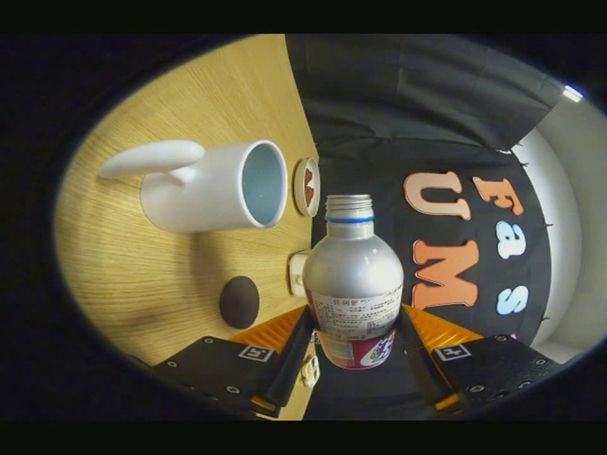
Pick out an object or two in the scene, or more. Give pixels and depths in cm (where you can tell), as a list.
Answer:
- bottle (353, 278): 10.0 cm
- white cup (217, 187): 13.0 cm
- dark round coaster (239, 301): 28.1 cm
- table (129, 278)

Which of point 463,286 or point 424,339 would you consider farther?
point 463,286

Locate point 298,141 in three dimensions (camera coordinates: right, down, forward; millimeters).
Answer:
(-25, -278, 546)

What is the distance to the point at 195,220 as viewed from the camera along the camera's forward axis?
0.490 feet

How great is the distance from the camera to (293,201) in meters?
0.540

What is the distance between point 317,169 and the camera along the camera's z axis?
66.2cm

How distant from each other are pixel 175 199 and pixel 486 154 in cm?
123.4

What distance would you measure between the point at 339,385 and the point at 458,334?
92.5 cm

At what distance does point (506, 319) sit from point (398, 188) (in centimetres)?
87.2

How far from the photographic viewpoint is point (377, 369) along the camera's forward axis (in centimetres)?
61.5

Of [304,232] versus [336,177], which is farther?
[336,177]

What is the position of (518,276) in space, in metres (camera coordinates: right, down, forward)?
(0.923, 0.247, 0.511)

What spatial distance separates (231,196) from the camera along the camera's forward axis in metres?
0.132

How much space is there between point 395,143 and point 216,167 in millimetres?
922

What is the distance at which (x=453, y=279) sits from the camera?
2.067 ft

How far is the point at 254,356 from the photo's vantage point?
73 mm

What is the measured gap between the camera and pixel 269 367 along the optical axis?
66mm
